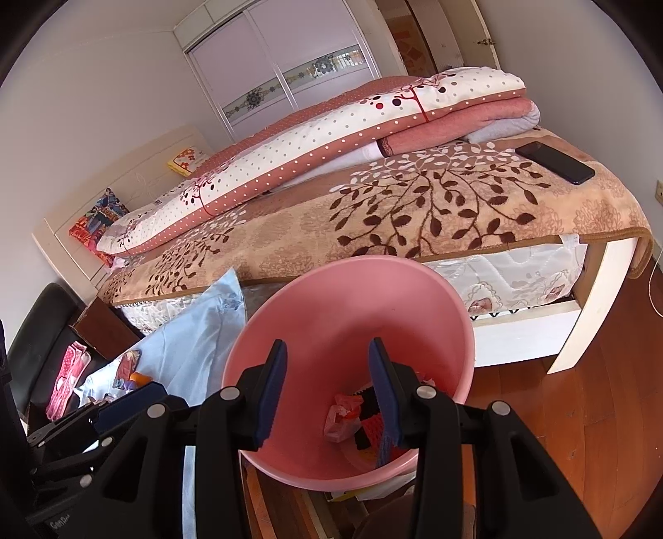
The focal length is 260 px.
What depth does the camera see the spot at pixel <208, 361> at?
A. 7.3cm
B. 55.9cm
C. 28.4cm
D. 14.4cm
C

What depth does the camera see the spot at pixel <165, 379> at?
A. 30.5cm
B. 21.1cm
A

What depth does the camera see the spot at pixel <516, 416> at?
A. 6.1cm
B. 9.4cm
A

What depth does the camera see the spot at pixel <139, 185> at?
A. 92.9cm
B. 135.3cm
B

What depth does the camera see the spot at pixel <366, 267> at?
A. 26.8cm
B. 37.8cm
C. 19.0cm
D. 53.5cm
A

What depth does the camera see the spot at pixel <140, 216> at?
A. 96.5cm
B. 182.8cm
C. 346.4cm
A

